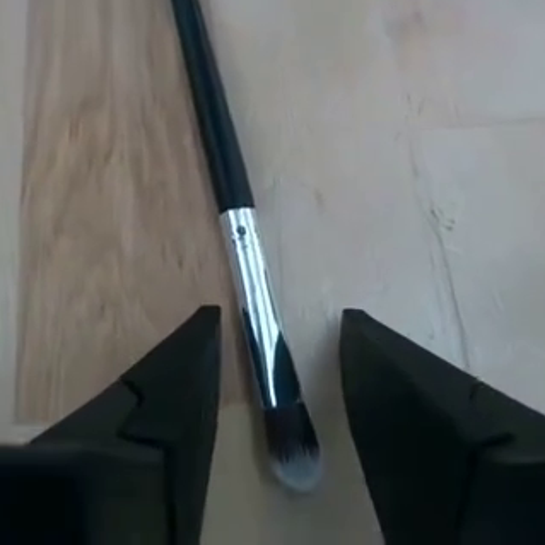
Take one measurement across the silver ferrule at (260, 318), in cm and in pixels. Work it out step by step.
Real size ≈ 4.2 cm
Opposite edges: (234, 208), (282, 404)
Size in pixels = √((282 − 234)² + (404 − 208)²) = 202 px
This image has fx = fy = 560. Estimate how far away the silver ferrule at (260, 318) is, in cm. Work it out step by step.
Depth = focal length × real size ÷ size in pixels = 560 × 4.2 ÷ 202 = 11.6 cm
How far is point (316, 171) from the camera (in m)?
0.126
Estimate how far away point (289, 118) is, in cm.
13.2
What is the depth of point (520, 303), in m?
0.116
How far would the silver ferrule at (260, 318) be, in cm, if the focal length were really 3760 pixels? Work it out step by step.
Depth = focal length × real size ÷ size in pixels = 3760 × 4.2 ÷ 202 = 78.2 cm
